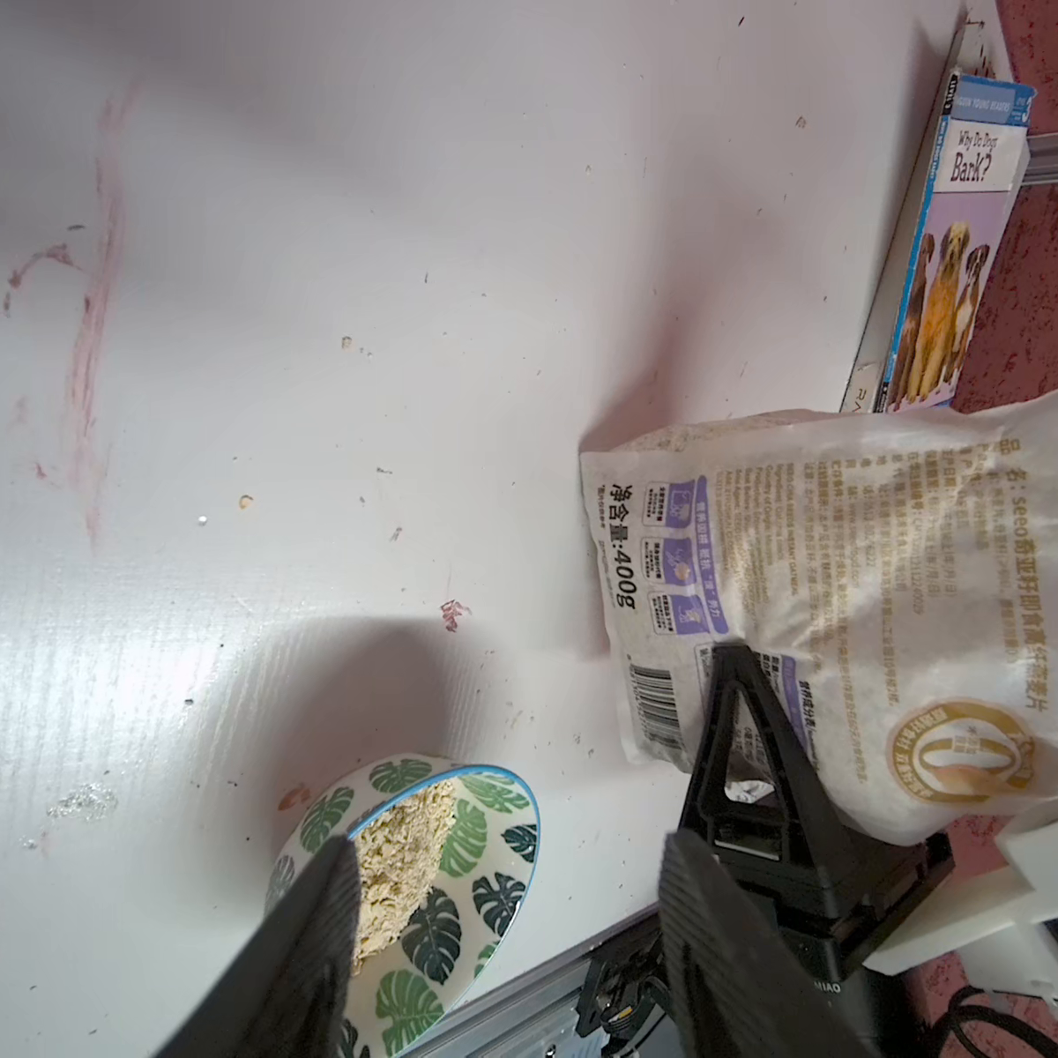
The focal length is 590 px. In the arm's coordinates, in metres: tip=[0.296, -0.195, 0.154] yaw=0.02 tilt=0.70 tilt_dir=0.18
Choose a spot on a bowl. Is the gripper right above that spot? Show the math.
Bowl: pixel (413, 979)
Spot straight below the gripper: (234, 563)
Error right in the picture ~ 0.031 m
Error up in the picture ~ -0.177 m
Picture right, in the arm's axes = (cos(yaw), sin(yaw)) = (cos(0.02), sin(0.02)) = (1.000, 0.020)
Picture up, in the arm's axes = (-sin(yaw), cos(yaw)) = (-0.020, 1.000)
Move = error right * picture right + error up * picture up = 0.031 * (1.000, 0.020) + (-0.177) * (-0.020, 1.000) = (0.035, -0.176) m
Target = tip + move = (0.296, -0.195) + (0.035, -0.176) = (0.331, -0.371) m
Length of the move = sqrt(0.035**2 + (-0.176)**2) = 0.179 m
Lined up (within 0.02 m)? 0.179 >= 0.02, so no
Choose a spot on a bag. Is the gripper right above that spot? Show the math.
Bag: pixel (1002, 589)
Spot straight below the gripper: (234, 563)
Error right in the picture ~ 0.172 m
Error up in the picture ~ 0.000 m
Picture right, in the arm's axes = (cos(yaw), sin(yaw)) = (cos(0.02), sin(0.02)) = (1.000, 0.020)
Picture up, in the arm's axes = (-sin(yaw), cos(yaw)) = (-0.020, 1.000)
Move = error right * picture right + error up * picture up = 0.172 * (1.000, 0.020) + 0.000 * (-0.020, 1.000) = (0.172, 0.003) m
Target = tip + move = (0.296, -0.195) + (0.172, 0.003) = (0.468, -0.192) m
Length of the move = sqrt(0.172**2 + 0.003**2) = 0.172 m
Lined up (within 0.02 m)? 0.172 >= 0.02, so no
